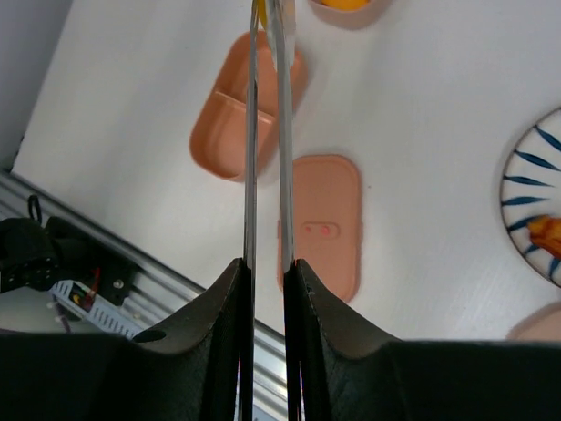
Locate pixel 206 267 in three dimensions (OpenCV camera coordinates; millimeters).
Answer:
(-102, 78, 490)

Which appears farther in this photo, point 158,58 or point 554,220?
point 158,58

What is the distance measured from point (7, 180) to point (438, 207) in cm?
71.7

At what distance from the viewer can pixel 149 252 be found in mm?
525

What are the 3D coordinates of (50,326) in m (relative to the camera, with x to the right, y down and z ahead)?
(-0.381, 0.192, 0.580)

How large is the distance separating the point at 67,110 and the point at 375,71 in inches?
20.04

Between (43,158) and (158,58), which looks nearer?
(158,58)

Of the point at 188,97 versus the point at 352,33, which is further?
the point at 188,97

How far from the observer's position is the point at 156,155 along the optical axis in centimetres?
53.3

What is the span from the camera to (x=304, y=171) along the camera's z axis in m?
0.443

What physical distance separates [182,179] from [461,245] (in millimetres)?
370

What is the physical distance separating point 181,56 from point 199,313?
0.526 meters

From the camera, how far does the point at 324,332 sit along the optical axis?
0.247ft

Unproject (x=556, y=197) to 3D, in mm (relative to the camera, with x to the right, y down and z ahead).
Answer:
(276, -13, 354)

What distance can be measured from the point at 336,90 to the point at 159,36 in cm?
29.9

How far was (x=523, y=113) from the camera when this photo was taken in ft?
1.226

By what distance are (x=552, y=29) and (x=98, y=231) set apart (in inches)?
25.17

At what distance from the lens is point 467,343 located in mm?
34

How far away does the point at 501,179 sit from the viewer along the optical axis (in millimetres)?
375

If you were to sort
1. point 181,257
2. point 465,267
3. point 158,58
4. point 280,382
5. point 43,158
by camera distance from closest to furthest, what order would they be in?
point 465,267, point 280,382, point 181,257, point 158,58, point 43,158

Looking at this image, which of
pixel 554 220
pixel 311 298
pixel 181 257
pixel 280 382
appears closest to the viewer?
pixel 311 298

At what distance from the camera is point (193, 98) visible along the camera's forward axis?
0.517m

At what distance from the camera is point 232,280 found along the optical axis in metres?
0.113
